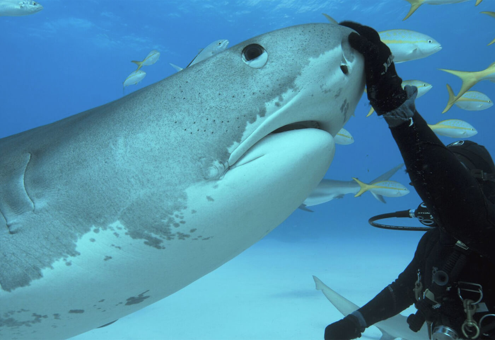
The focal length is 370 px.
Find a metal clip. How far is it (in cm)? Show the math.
Position in the image: (418, 287)
Edge pixels: (417, 300), (419, 269)
Apparent size = sqrt((419 - 417)^2 + (300 - 269)^2) = 31 px
Actual size: about 9.5 cm
Distance from the camera = focal length * actual size / apparent size = 370 * 9.5 / 31 = 113.4 cm
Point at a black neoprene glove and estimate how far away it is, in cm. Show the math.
Position in the image: (377, 69)
Edge pixels: (355, 22), (393, 108)
Apparent size = sqrt((393 - 355)^2 + (108 - 22)^2) = 94 px
Actual size: about 17.4 cm
Distance from the camera = focal length * actual size / apparent size = 370 * 17.4 / 94 = 68.5 cm
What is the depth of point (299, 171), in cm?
65.3
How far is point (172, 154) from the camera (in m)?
0.651
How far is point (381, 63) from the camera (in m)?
0.665
